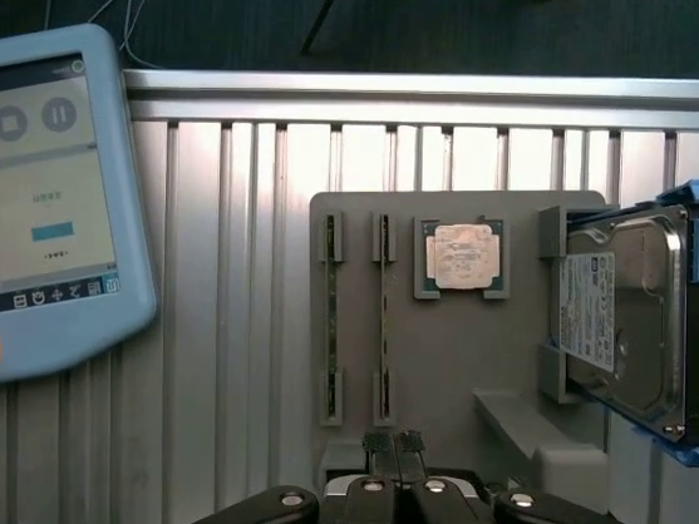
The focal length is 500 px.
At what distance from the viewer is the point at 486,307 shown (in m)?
0.344

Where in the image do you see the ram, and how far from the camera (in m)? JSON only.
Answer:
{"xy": [384, 325], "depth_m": 0.337}

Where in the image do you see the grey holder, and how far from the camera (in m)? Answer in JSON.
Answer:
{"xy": [459, 362], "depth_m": 0.345}

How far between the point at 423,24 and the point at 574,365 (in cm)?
107.8

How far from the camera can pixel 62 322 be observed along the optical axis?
12.98 inches

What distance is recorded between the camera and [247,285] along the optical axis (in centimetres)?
36.1

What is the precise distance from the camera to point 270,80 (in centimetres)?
36.2

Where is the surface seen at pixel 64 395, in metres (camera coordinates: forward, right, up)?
(0.367, -0.213, -0.100)

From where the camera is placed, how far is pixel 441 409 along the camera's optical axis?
34.5 cm

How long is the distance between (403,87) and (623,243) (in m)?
0.192

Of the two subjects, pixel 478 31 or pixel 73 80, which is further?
pixel 478 31

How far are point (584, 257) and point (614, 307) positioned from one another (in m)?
0.045

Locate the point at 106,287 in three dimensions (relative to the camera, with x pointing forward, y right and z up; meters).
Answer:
(0.330, -0.162, -0.017)

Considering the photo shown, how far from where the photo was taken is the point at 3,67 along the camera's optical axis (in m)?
0.340

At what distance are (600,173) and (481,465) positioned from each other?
0.225 meters

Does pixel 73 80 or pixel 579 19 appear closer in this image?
pixel 73 80

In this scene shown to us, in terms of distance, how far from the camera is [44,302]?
33.2 centimetres

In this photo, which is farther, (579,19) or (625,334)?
(579,19)

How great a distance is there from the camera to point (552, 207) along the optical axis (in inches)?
12.58
